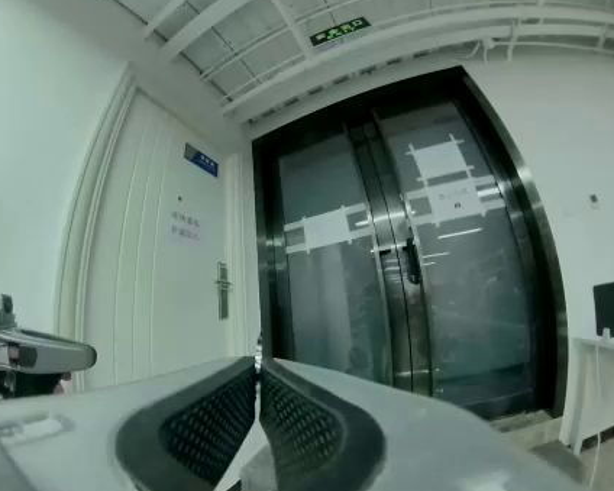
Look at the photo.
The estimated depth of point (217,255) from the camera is 121 centimetres.
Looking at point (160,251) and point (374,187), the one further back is point (374,187).
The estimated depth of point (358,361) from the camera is 127 centimetres.
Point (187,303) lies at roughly 94 centimetres from the camera.
